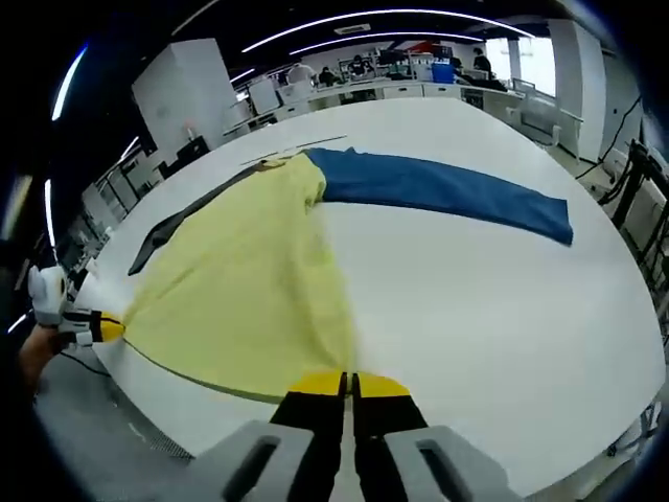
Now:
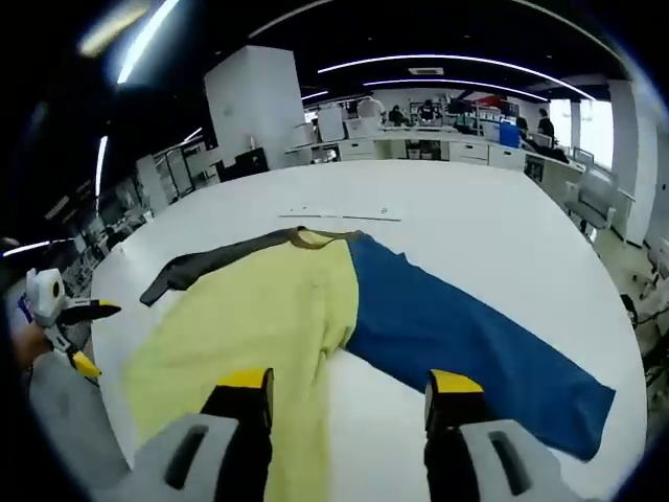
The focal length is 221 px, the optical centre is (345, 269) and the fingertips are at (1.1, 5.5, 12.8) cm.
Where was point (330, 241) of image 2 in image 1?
[290, 158]
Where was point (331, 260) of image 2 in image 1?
[295, 165]
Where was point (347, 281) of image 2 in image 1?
[312, 169]
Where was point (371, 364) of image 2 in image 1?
[347, 202]
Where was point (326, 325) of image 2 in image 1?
[304, 189]
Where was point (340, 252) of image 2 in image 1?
[300, 159]
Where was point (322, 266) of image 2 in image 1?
[289, 170]
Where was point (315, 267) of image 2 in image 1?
[282, 173]
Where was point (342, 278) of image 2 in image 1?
[307, 169]
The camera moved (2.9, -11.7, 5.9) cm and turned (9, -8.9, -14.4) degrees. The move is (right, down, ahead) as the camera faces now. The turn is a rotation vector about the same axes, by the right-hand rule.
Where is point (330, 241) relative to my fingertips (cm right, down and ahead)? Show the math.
Match in image 1: (290, 158)
Lens distortion: too large to triangulate
Depth ≈ 34.8 cm
Right of the camera ≈ -2.3 cm
Down from the camera ≈ -4.6 cm
From the fingertips = (right, down, depth) - fingertips = (-2.3, -4.6, 34.8) - (1.1, 5.5, 12.8) = (-3.4, -10.1, 22.0) cm
Between the fingers? no
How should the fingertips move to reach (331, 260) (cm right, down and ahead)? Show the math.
Match in image 1: (295, 165)
Lens distortion: too large to triangulate
Depth ≈ 30.7 cm
Right of the camera = (x - centre x) × depth / focal length = (331 - 345) × 30.7 / 221 = -1.9 cm
Down from the camera = (y - centre y) × depth / focal length = (260 - 269) × 30.7 / 221 = -1.3 cm
From the fingertips = (right, down, depth) - fingertips = (-1.9, -1.3, 30.7) - (1.1, 5.5, 12.8) = (-3.0, -6.8, 17.9) cm
Between the fingers? no
